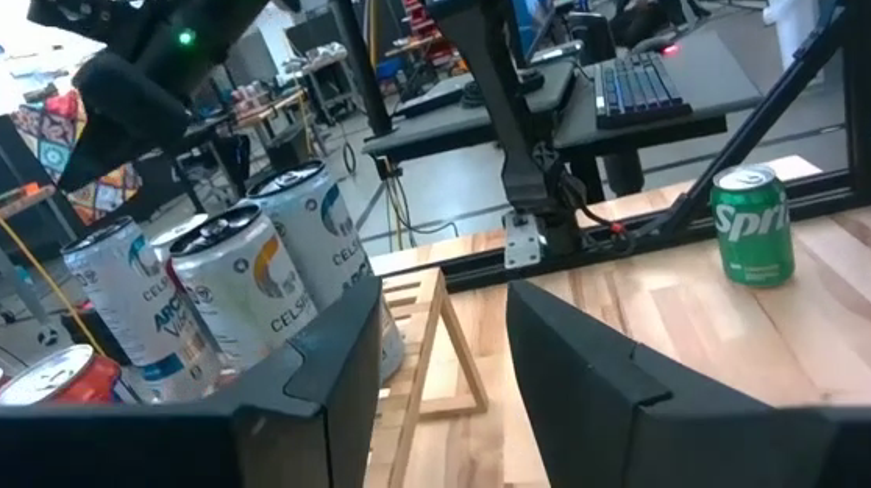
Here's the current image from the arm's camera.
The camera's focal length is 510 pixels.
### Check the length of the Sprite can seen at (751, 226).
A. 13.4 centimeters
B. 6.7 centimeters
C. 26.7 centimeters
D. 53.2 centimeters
A. 13.4 centimeters

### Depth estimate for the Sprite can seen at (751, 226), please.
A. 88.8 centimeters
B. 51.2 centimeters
B. 51.2 centimeters

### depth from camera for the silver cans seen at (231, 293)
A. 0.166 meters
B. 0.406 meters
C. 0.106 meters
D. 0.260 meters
D. 0.260 meters

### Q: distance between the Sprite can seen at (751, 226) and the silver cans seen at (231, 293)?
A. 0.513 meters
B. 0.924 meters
A. 0.513 meters

